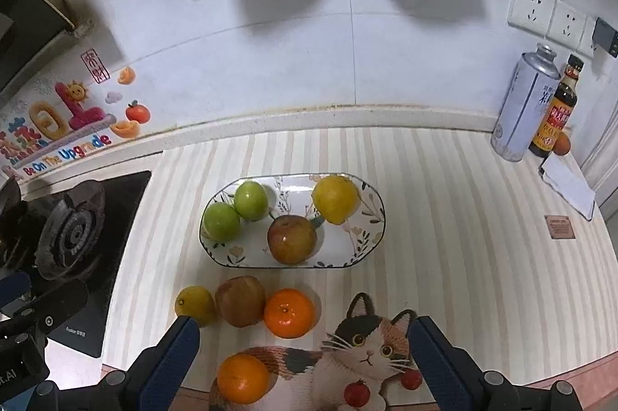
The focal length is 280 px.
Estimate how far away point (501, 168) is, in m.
0.429
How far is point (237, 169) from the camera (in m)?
0.505
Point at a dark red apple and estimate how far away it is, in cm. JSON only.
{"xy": [356, 393], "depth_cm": 29.0}
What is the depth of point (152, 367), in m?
0.074
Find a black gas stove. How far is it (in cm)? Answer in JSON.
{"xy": [71, 234], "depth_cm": 48.4}
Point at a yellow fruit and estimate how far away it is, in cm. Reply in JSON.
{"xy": [336, 199], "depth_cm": 37.3}
